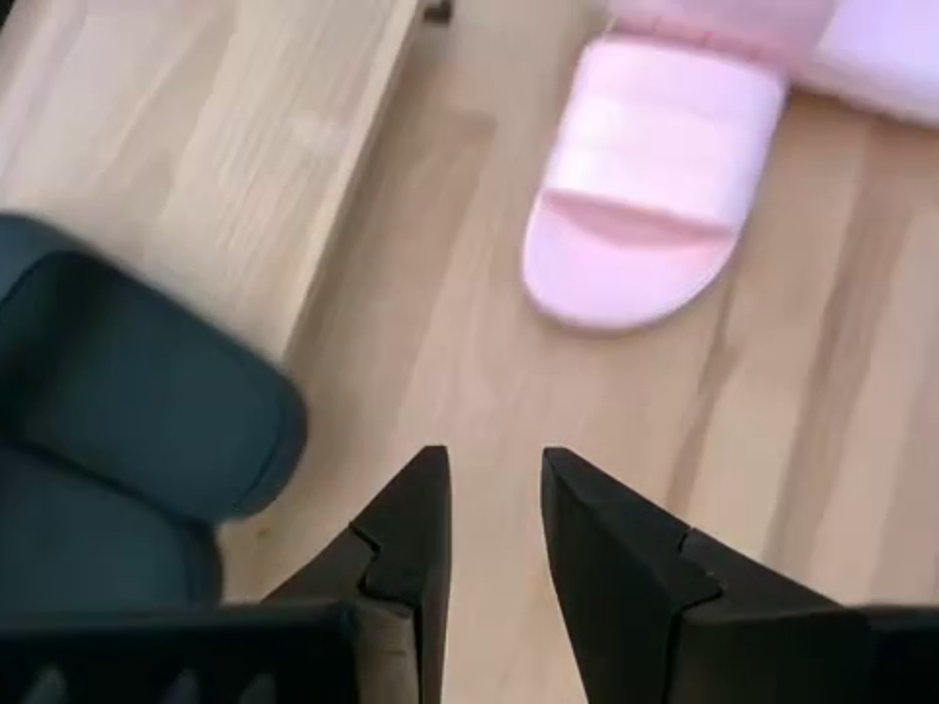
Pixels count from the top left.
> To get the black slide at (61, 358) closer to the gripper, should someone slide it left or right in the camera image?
right
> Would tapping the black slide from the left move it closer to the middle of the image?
yes
